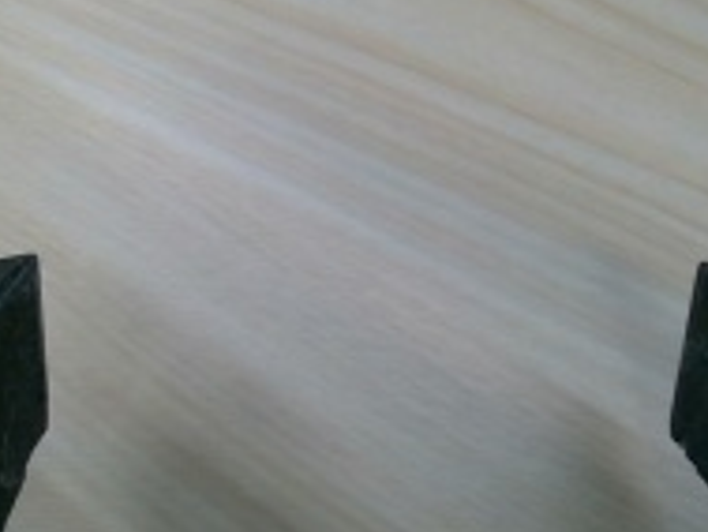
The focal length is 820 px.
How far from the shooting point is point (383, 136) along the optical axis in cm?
14.0

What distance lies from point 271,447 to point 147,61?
74mm

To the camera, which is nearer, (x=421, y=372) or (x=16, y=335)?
(x=16, y=335)

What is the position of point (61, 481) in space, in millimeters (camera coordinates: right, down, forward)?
(-42, 31, 114)

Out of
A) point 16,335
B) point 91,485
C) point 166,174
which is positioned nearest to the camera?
point 16,335

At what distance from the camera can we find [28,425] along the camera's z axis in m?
0.090

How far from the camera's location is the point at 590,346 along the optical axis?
0.411 feet

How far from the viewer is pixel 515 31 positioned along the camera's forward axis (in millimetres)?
150

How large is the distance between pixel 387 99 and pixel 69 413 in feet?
0.245

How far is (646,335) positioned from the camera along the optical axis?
0.414ft

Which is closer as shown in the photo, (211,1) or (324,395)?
(324,395)

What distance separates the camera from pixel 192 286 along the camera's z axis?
12.7 centimetres

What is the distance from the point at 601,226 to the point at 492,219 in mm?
17

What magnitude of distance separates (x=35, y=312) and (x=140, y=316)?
1.39 inches

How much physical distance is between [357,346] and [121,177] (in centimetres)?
4.9

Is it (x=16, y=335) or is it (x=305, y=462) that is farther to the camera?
(x=305, y=462)

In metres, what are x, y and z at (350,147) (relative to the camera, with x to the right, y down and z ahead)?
(-0.001, -0.020, 0.138)

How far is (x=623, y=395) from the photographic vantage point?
12.2 centimetres

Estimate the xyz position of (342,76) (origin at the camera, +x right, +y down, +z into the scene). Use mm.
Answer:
(-2, -34, 145)

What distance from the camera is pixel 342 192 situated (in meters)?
0.135

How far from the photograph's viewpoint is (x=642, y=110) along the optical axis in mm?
144

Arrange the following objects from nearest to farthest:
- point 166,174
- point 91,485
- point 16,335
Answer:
point 16,335 → point 91,485 → point 166,174
